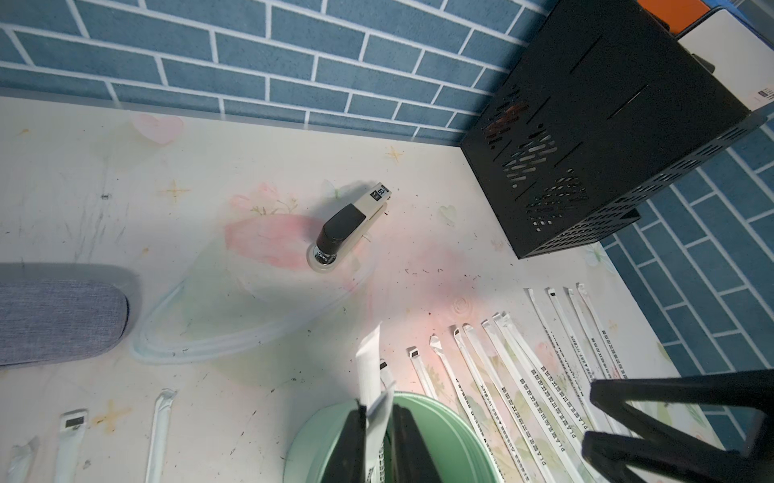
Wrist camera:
what is distance of the grey fabric case at column 63, row 319 to the camera -> 206 mm
Do I correct left or right to get aligned with the grey fabric case at column 63, row 319? -> left
